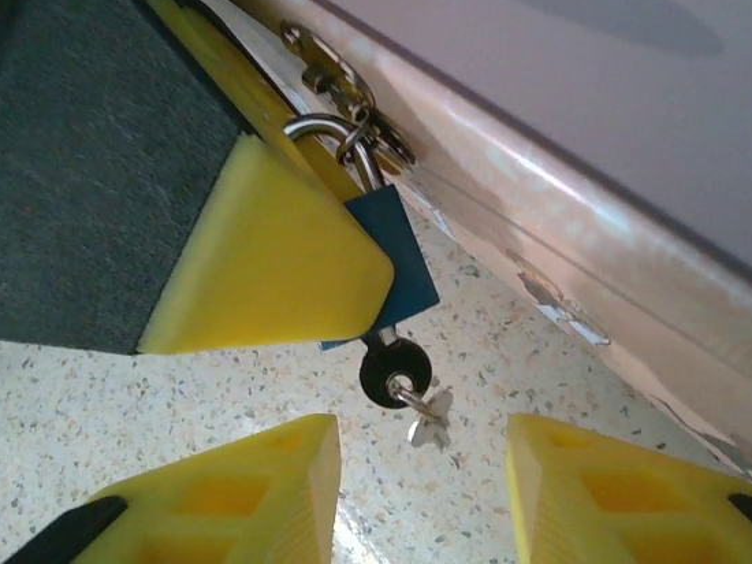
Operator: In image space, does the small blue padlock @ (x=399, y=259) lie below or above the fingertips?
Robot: above
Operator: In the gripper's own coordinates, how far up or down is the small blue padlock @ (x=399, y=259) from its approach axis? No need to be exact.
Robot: up by 3cm
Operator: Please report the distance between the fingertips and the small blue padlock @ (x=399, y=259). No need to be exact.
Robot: 3cm
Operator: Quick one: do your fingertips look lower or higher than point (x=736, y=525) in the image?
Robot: higher
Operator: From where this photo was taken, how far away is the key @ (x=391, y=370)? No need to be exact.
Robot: 10cm
